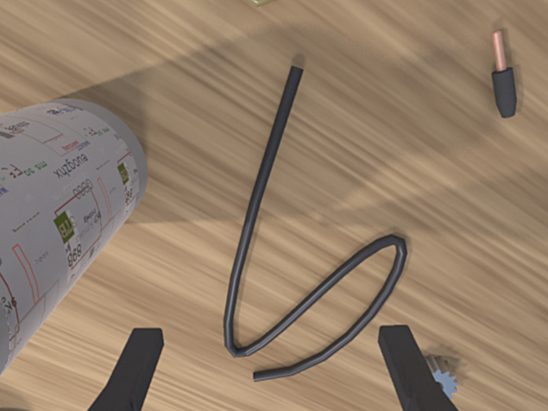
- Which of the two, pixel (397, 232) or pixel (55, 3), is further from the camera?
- Pixel (397, 232).
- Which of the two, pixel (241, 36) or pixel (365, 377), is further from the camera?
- Pixel (365, 377).
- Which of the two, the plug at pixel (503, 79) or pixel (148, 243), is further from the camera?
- Pixel (148, 243).
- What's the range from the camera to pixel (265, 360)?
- About 25.5 centimetres.
